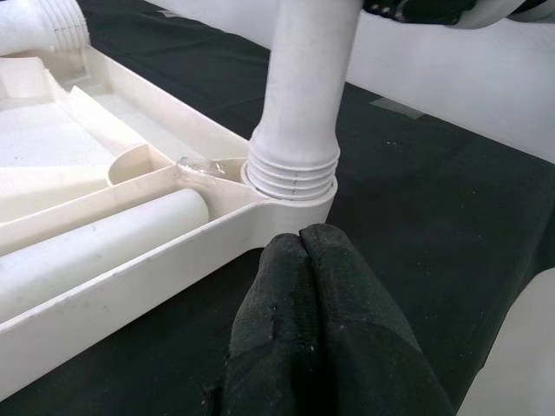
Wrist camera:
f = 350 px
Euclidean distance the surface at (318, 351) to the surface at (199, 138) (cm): 25
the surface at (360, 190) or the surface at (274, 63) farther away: surface at (360, 190)
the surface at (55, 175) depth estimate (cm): 21
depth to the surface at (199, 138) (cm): 29
